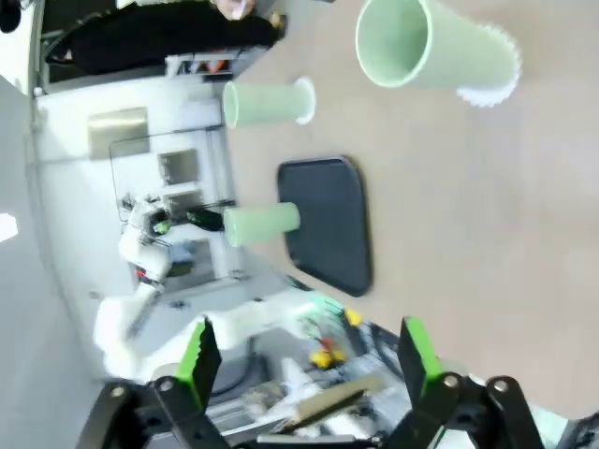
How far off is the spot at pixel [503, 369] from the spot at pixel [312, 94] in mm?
576 millimeters
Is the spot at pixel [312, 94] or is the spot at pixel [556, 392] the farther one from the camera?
the spot at pixel [312, 94]
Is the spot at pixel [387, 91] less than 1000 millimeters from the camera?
yes
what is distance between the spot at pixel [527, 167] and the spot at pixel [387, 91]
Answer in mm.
235 millimeters
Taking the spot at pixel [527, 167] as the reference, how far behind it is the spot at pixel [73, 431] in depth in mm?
2120 millimeters
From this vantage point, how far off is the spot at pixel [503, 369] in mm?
364 millimeters
